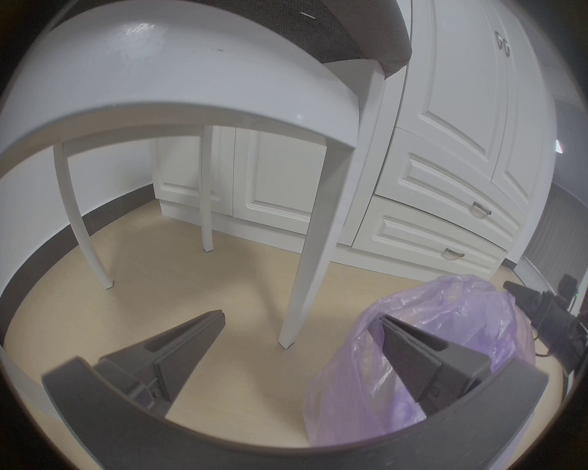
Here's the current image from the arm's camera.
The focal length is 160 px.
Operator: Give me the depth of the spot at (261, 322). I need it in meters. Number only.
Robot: 0.318
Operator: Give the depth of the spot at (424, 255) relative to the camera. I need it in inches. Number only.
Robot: 17.8
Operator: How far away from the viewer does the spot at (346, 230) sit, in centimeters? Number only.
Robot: 46.7
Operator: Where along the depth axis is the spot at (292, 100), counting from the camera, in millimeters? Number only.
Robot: 50
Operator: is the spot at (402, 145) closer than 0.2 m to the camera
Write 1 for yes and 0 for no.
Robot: 0
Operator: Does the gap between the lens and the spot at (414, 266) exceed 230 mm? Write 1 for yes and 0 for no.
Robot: 1
